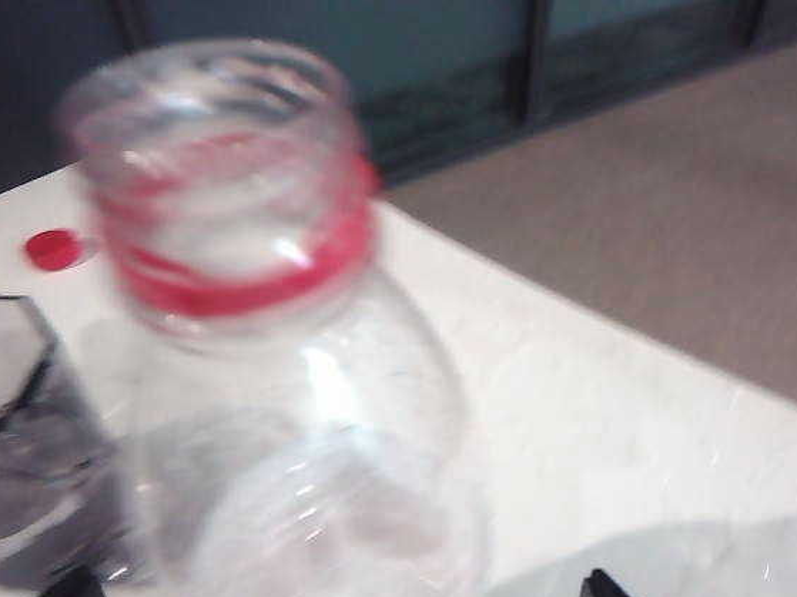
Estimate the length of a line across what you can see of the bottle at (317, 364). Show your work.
True size: about 16.2 cm
Edges: (135, 403), (435, 340)
Apparent size = sqrt((435 - 135)^2 + (403 - 340)^2) = 307 px
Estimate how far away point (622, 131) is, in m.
1.84
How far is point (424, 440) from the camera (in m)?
0.31
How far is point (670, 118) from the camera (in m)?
1.88
